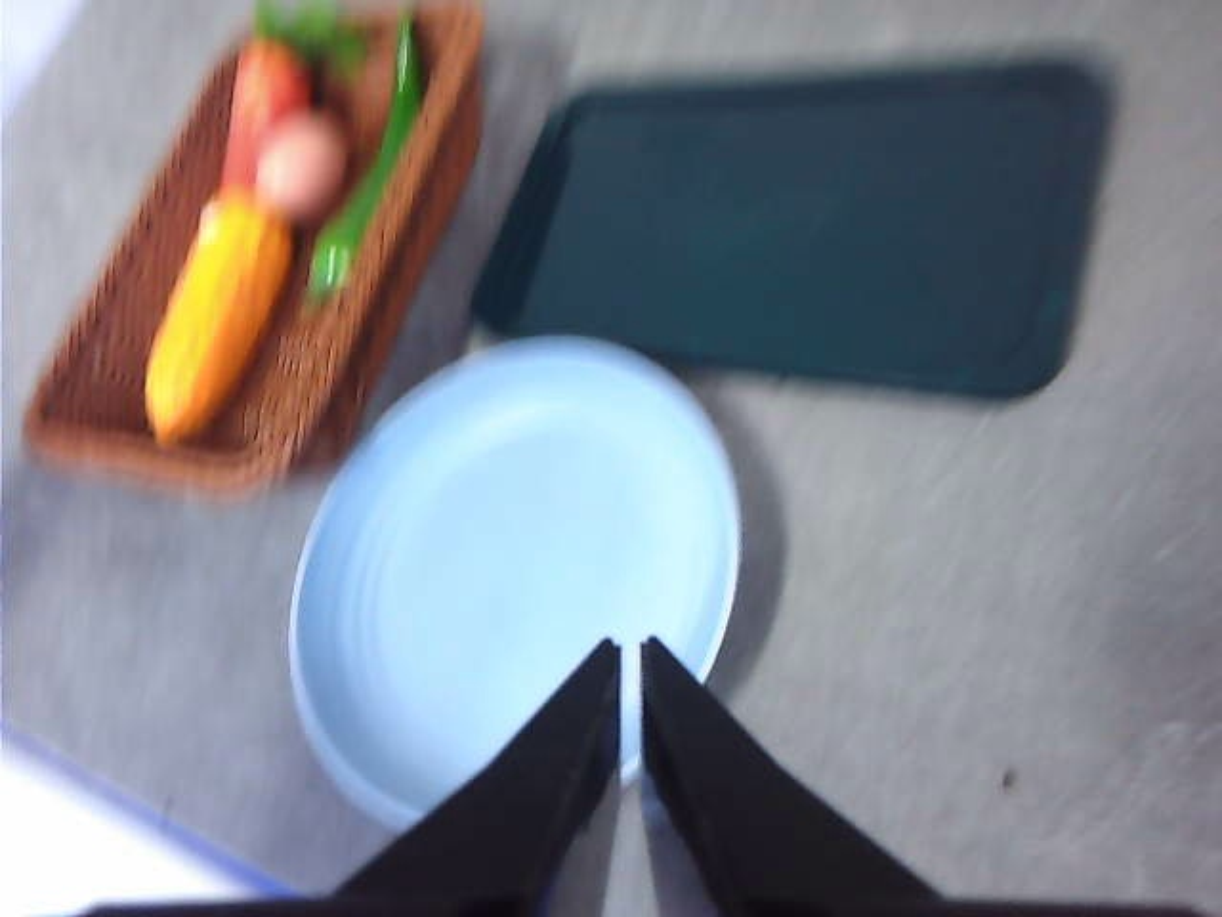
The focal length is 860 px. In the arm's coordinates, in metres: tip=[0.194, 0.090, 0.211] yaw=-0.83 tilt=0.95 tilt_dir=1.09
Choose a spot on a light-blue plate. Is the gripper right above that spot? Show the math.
Light-blue plate: pixel (537, 507)
Where the gripper would land: (880, 813)
Error right in the picture ≈ -0.128 m
Error up in the picture ≈ 0.127 m
Picture right, in the arm's axes = (cos(yaw), sin(yaw)) = (cos(-0.83), sin(-0.83)) = (0.675, -0.738)
Picture up, in the arm's axes = (-sin(yaw), cos(yaw)) = (0.738, 0.675)
Move = error right × picture right + error up × picture up = -0.128 × (0.675, -0.738) + 0.127 × (0.738, 0.675) = (0.007, 0.180) m
Target = tip + move = (0.194, 0.090) + (0.007, 0.180) = (0.201, 0.270) m
Length of the move = √(0.007² + 0.180²) = 0.180 m
Lined up (within 0.02 m)? 0.180 ≥ 0.02, so no
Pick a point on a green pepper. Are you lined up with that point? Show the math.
Green pepper: pixel (340, 237)
Where the gripper would land: (880, 813)
Error right in the picture ≈ -0.219 m
Error up in the picture ≈ 0.268 m
Picture right, in the arm's axes = (cos(yaw), sin(yaw)) = (cos(-0.83), sin(-0.83)) = (0.675, -0.738)
Picture up, in the arm's axes = (-sin(yaw), cos(yaw)) = (0.738, 0.675)
Move = error right × picture right + error up × picture up = -0.219 × (0.675, -0.738) + 0.268 × (0.738, 0.675) = (0.050, 0.343) m
Target = tip + move = (0.194, 0.090) + (0.050, 0.343) = (0.244, 0.433) m
Length of the move = √(0.050² + 0.343²) = 0.347 m
Lined up (within 0.02 m)? 0.347 ≥ 0.02, so no
